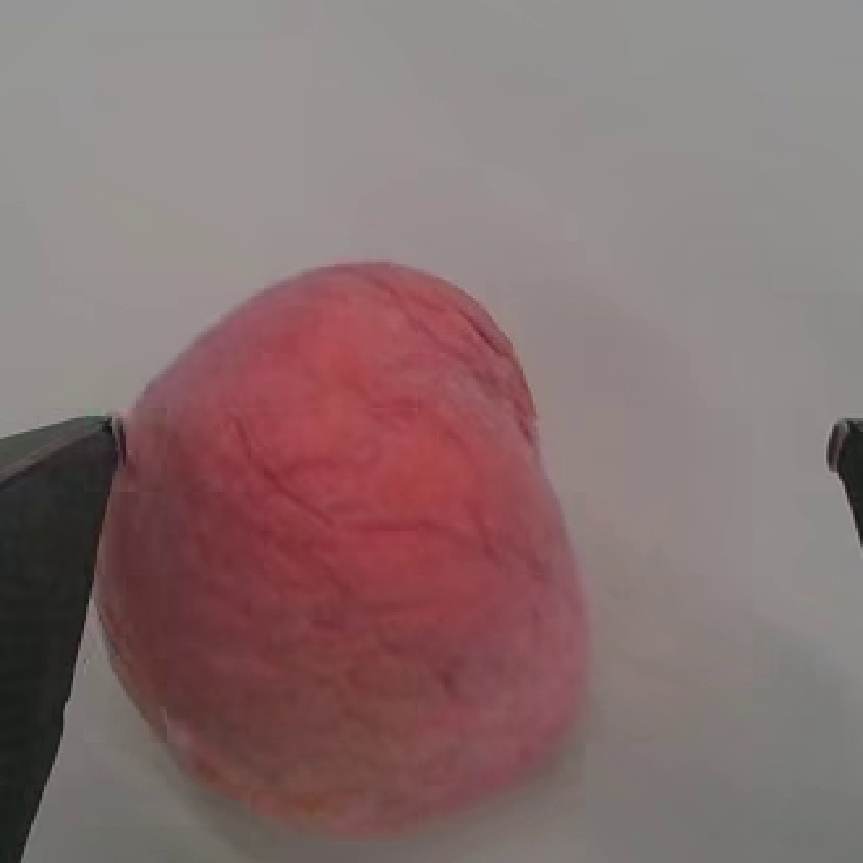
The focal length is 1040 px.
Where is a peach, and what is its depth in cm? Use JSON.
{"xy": [338, 550], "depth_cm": 8.8}
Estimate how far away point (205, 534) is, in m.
0.091
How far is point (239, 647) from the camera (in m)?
0.091
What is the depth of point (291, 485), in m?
0.089
